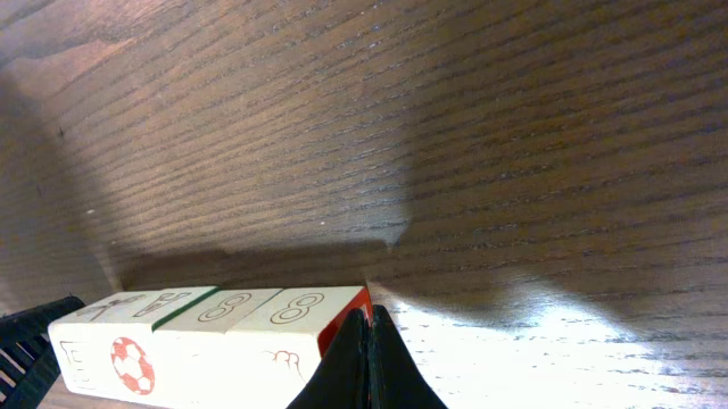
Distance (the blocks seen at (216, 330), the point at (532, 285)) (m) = 0.08
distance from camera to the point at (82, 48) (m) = 0.14
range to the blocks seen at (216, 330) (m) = 0.10
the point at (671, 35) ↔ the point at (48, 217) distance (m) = 0.24
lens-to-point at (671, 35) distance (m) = 0.07
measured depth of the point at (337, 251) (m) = 0.11
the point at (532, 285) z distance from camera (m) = 0.09
